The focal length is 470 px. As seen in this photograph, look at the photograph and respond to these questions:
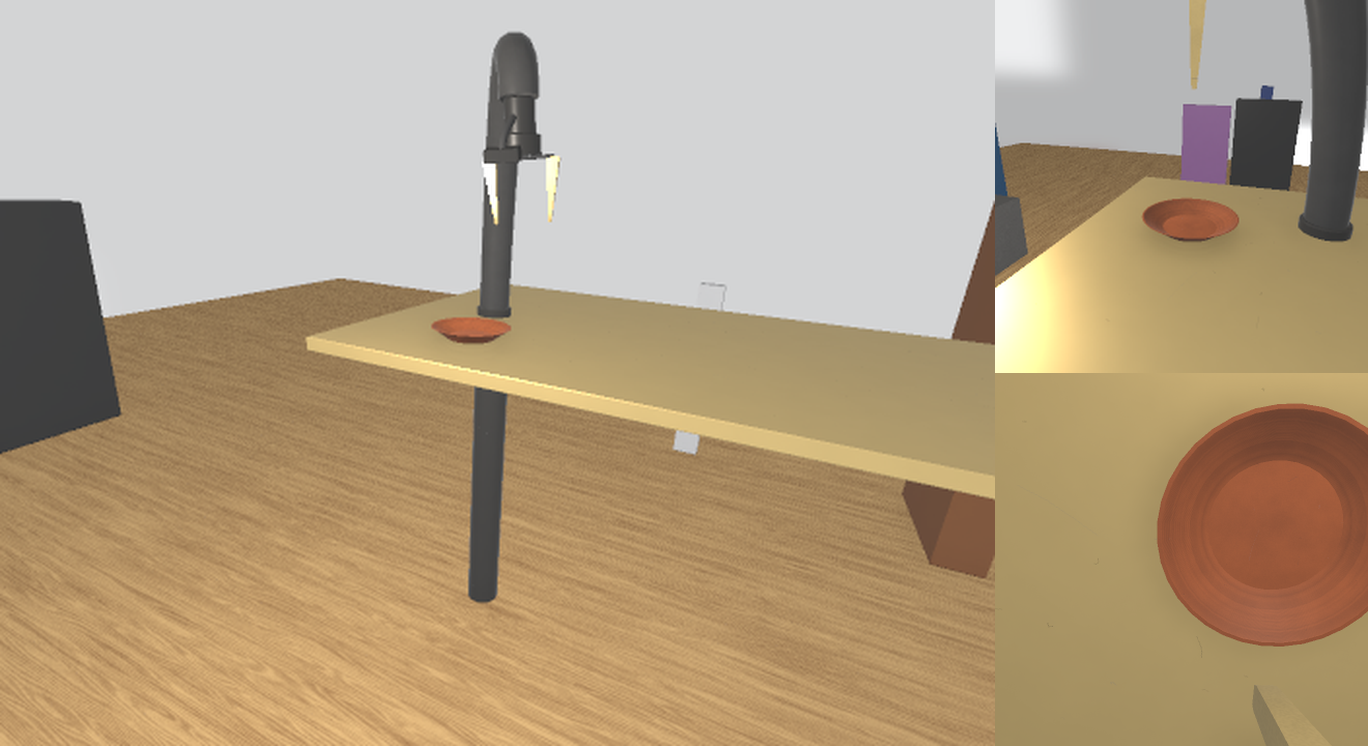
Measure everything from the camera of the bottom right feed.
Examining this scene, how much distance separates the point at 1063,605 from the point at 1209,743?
175 mm

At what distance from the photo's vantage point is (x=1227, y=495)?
1.140ft

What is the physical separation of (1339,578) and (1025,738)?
29.9cm

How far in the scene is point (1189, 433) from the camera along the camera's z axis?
339mm

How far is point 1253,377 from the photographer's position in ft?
1.081

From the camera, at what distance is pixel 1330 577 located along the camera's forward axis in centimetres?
36.1

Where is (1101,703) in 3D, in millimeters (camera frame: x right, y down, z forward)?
(-68, 124, 399)

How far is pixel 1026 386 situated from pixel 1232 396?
0.484 ft

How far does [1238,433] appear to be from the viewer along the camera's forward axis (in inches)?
12.65

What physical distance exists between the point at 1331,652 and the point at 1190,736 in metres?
0.138

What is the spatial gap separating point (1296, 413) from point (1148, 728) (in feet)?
0.911

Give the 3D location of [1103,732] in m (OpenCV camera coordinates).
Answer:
(-0.069, 0.153, 0.407)

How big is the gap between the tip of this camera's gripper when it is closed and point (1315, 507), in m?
0.273

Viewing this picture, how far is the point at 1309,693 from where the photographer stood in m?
0.396

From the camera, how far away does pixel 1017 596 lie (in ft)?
1.221

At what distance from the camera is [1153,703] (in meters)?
0.399

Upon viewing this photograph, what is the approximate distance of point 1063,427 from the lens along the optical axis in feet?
1.105

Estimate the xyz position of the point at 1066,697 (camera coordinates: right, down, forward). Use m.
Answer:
(-0.100, 0.120, 0.398)

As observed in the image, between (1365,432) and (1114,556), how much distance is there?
0.194m
